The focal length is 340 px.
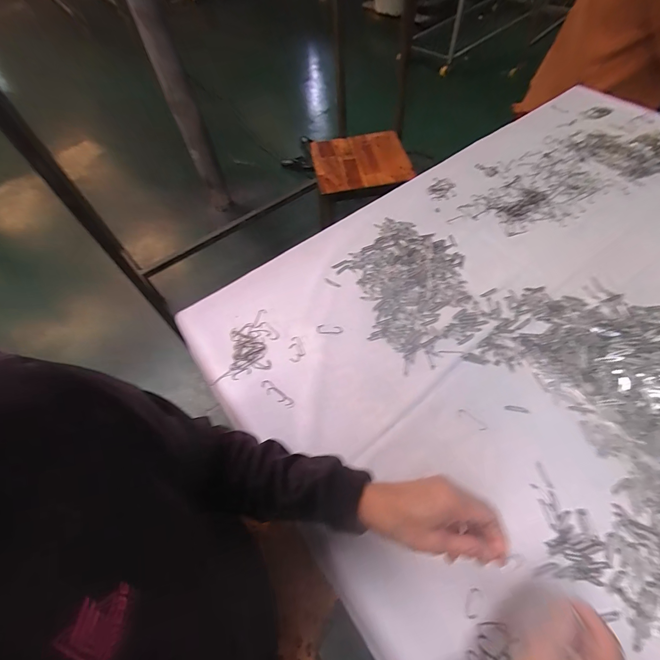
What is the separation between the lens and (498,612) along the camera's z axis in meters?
0.371

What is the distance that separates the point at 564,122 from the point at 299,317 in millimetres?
871

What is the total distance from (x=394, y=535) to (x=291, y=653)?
0.867 feet

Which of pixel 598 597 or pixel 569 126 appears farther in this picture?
pixel 569 126

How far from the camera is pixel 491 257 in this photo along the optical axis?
2.091 ft

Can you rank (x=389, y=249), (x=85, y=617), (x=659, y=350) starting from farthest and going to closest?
(x=389, y=249), (x=659, y=350), (x=85, y=617)

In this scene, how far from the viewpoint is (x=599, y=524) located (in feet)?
1.331

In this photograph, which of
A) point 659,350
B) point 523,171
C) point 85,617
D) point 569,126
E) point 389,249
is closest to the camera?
point 85,617

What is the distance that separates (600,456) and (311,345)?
0.428 metres

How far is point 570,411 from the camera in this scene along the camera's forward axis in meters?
0.480

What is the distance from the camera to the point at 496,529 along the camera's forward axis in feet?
0.974

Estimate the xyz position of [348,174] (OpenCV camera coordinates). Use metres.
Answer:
(0.056, -0.480, 1.043)

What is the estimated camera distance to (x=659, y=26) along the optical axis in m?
0.816

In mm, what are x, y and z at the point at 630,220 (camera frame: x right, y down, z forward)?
(592, -216, 668)

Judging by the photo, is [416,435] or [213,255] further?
[213,255]

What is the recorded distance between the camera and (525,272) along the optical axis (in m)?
0.610

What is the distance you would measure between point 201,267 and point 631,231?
146.7 centimetres

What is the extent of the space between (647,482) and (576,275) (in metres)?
0.342

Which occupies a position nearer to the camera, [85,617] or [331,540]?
[85,617]

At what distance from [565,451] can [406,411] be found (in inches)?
8.35

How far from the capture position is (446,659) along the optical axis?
350mm

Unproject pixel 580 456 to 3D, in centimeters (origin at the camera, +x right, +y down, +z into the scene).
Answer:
(33.2, 16.8, 45.0)

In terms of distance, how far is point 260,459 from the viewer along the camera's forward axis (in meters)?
0.350
